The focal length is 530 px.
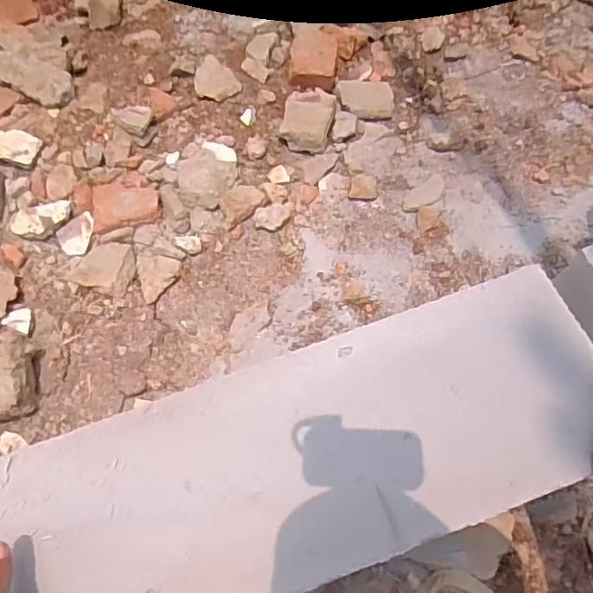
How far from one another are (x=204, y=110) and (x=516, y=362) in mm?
643

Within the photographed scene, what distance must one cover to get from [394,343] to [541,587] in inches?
13.62

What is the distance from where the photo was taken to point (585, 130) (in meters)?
0.814

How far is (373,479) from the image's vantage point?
1.498 ft

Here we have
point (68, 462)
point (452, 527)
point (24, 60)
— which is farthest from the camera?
point (24, 60)

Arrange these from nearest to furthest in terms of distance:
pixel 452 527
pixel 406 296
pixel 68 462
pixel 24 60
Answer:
pixel 452 527, pixel 68 462, pixel 406 296, pixel 24 60

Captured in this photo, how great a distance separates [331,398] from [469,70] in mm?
680

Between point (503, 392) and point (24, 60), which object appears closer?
point (503, 392)

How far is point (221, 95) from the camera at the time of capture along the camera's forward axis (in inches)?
34.96

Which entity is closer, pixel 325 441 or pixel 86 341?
pixel 325 441

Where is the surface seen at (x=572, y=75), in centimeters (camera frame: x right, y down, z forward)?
(45.3, -36.2, 86.8)

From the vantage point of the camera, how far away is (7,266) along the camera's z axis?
31.37 inches

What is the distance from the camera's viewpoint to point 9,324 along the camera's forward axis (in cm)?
75.3

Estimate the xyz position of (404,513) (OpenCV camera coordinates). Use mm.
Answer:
(90, 182, 443)

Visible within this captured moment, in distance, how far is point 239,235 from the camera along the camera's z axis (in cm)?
78.7

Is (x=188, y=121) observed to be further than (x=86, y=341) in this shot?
Yes

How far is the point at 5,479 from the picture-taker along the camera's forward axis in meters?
0.473

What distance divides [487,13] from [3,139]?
85.3 centimetres

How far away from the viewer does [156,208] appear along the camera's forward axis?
0.802 m

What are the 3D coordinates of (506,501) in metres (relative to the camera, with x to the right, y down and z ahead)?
(0.176, 0.171, 0.442)

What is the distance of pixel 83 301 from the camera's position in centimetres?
76.6

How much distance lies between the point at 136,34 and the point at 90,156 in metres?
0.265

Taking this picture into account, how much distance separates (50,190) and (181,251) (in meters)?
0.240
